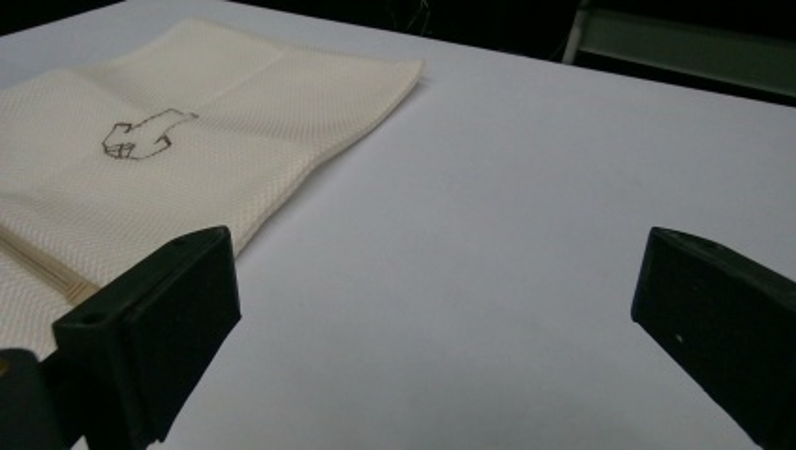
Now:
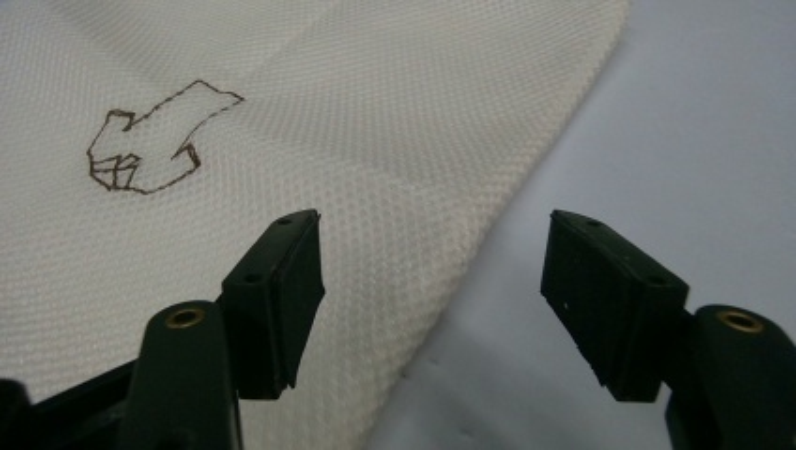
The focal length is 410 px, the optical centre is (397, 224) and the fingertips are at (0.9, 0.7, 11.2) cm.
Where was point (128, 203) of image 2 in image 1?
[128, 164]
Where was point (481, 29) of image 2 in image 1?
[341, 79]
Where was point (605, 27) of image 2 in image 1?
[409, 75]
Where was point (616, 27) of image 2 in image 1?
[414, 76]
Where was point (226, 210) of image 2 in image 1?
[185, 163]
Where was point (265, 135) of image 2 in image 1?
[210, 130]
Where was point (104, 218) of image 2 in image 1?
[113, 171]
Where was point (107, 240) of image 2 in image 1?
[116, 180]
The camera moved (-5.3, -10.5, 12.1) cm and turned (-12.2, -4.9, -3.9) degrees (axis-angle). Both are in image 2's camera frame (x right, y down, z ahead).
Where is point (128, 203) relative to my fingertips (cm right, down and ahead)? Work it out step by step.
In image 1: (128, 164)
Lens distortion: small
Corrected for the turn = (128, 164) rotated by (12.2, 4.9, 3.9) degrees = (169, 59)
Shift in y = 59 − 203 = -144 px
Pixels from centre = 59 − 224 = -165 px
Depth = (focal length × move down − pixels from centre × move ahead) ÷ shift = (410 × (-10.5) − (-165) × 12.1) ÷ (-144) = (-4305 − (-1996.5)) ÷ (-144) = -2308.5 ÷ (-144) = 16.0 cm
Right of the camera = (x − centre x) × depth ÷ focal length = (128 − 397) × 16.0 ÷ 410 = -10.5 cm
Down from the camera = (y − centre y) × depth ÷ focal length = (203 − 224) × 16.0 ÷ 410 = -0.8 cm
From the fingertips = (right, down, depth) − fingertips = (-10.5, -0.8, 16.0) − (0.9, 0.7, 11.2) = (-11.4, -1.5, 4.8) cm
Is that point where the fingertips would close? no
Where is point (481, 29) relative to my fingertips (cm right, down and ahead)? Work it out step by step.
In image 1: (341, 79)
Lens distortion: small
Corrected for the turn = (341, 79) rotated by (12.2, 4.9, 3.9) degrees = (387, -30)
Shift in x = 387 − 481 = -94 px
Pixels from centre = 387 − 397 = -10 px
Depth = (focal length × move right − pixels from centre × move ahead) ÷ shift = (410 × (-5.3) − (-10) × 12.1) ÷ (-94) = (-2173 − (-121)) ÷ (-94) = -2052 ÷ (-94) = 21.8 cm
Right of the camera = (x − centre x) × depth ÷ focal length = (481 − 397) × 21.8 ÷ 410 = 4.5 cm
Down from the camera = (y − centre y) × depth ÷ focal length = (29 − 224) × 21.8 ÷ 410 = -10.4 cm
From the fingertips = (right, down, depth) − fingertips = (4.5, -10.4, 21.8) − (0.9, 0.7, 11.2) = (3.6, -11.1, 10.6) cm
Is that point where the fingertips would close? no
